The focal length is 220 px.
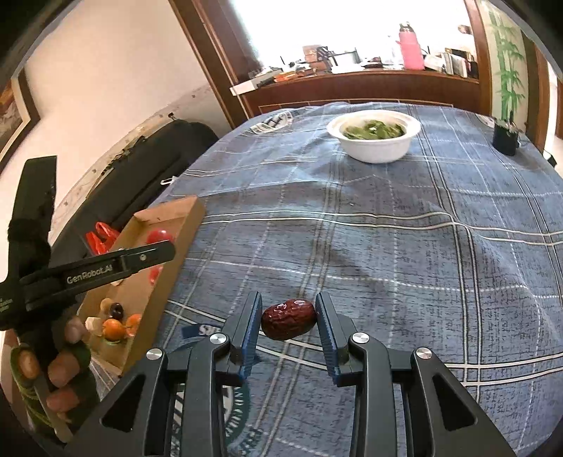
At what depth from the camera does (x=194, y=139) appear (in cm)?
116.0

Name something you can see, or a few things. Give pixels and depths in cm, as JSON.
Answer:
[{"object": "tray", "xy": [183, 225], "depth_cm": 29.3}, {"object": "dark red date", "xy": [289, 318], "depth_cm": 11.5}]

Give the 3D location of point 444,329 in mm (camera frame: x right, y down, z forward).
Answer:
(128, 71, 131)

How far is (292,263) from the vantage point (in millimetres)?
230

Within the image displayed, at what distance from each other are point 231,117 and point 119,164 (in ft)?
2.694

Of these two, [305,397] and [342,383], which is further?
[305,397]

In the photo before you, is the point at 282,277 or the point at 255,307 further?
the point at 282,277

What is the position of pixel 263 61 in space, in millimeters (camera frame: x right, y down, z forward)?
(-150, -1116, 990)

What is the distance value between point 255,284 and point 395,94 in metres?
0.763

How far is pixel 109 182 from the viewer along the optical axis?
2.960ft

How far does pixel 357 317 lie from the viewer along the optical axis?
0.553 ft

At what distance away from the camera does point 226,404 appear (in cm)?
14.6

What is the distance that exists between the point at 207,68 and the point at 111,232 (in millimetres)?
1174

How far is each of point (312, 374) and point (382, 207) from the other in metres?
0.194

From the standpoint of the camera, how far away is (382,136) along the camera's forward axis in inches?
10.73

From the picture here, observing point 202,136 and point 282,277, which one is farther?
point 202,136

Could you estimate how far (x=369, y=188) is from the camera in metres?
0.259

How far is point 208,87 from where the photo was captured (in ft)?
4.190
